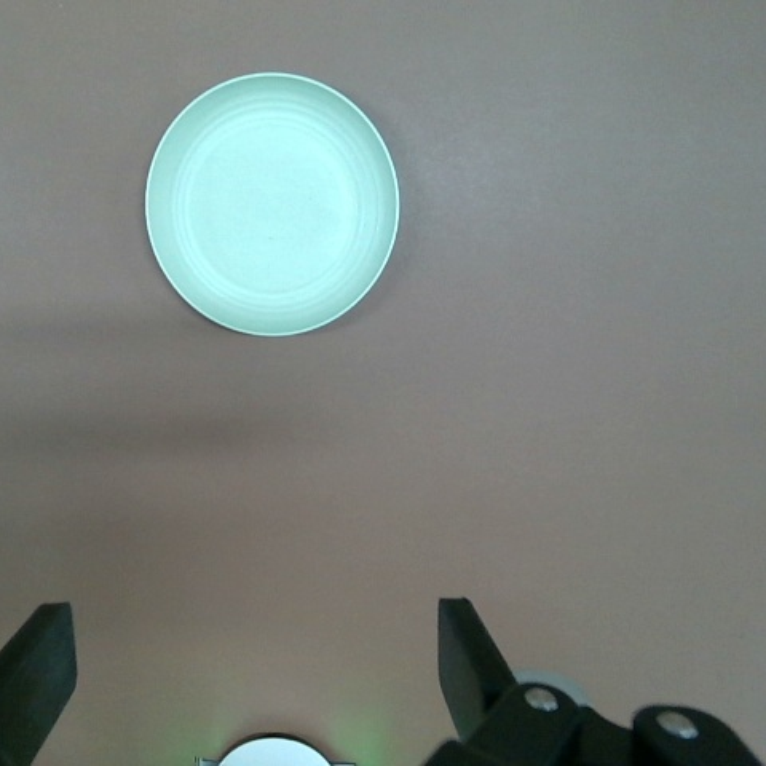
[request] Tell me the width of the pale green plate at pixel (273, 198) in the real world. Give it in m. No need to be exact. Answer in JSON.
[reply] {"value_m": 0.22}
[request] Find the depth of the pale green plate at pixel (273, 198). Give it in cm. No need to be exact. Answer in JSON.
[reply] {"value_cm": 56}
